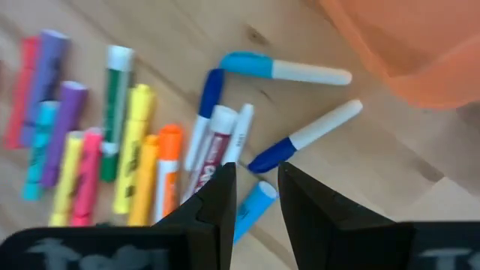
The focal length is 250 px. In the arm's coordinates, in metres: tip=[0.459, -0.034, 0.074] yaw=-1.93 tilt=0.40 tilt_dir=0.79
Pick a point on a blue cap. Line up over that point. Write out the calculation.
Blue cap: pixel (280, 152)
Going straight down, the gripper lands at: (289, 143)
Gap right in the picture ≈ -0.006 m
Gap up in the picture ≈ -0.007 m
Picture right, in the arm's axes = (cos(yaw), sin(yaw)) = (cos(-1.93), sin(-1.93)) = (-0.352, -0.936)
Picture up, in the arm's axes = (-sin(yaw), cos(yaw)) = (0.936, -0.352)
Move = gap right × picture right + gap up × picture up = -0.006 × (-0.352, -0.936) + (-0.007) × (0.936, -0.352) = (-0.004, 0.008) m
Goal = tip + move = (0.459, -0.034) + (-0.004, 0.008) = (0.455, -0.026) m
Distance to move = √((-0.004)² + 0.008²) = 0.009 m
Lined up before moving (within 0.02 m)? 0.009 < 0.02, so yes
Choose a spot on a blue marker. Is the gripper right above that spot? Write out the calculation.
Blue marker: pixel (247, 63)
Going straight down, the gripper lands at: (289, 143)
Gap right in the picture ≈ -0.030 m
Gap up in the picture ≈ 0.054 m
Picture right, in the arm's axes = (cos(yaw), sin(yaw)) = (cos(-1.93), sin(-1.93)) = (-0.352, -0.936)
Picture up, in the arm's axes = (-sin(yaw), cos(yaw)) = (0.936, -0.352)
Move = gap right × picture right + gap up × picture up = -0.030 × (-0.352, -0.936) + 0.054 × (0.936, -0.352) = (0.061, 0.009) m
Goal = tip + move = (0.459, -0.034) + (0.061, 0.009) = (0.520, -0.025) m
Distance to move = √(0.061² + 0.009²) = 0.062 m
Lined up (within 0.02 m)? 0.062 ≥ 0.02, so no
